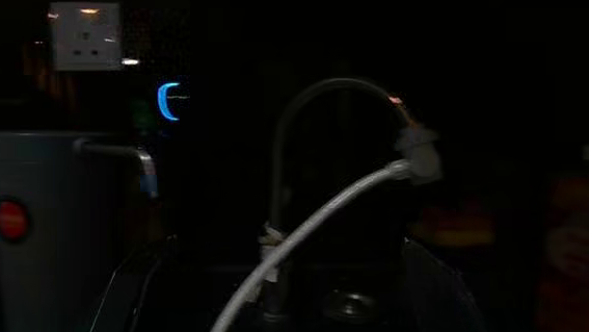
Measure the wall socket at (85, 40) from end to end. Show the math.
Physical size ≈ 8.1 cm
Opposite edges: (85, 2), (85, 70)
Size in the image = 70 − 2 = 68 px
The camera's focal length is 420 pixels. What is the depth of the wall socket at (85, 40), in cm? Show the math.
Distance from the camera = focal length × physical size / size in the image = 420 × 8.1 / 68 = 50.0 cm
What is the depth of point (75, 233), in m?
0.41
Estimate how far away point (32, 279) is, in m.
0.41
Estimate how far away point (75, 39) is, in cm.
51.6
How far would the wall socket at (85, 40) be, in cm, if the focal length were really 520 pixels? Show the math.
Distance from the camera = focal length × physical size / size in the image = 520 × 8.1 / 68 = 61.9 cm
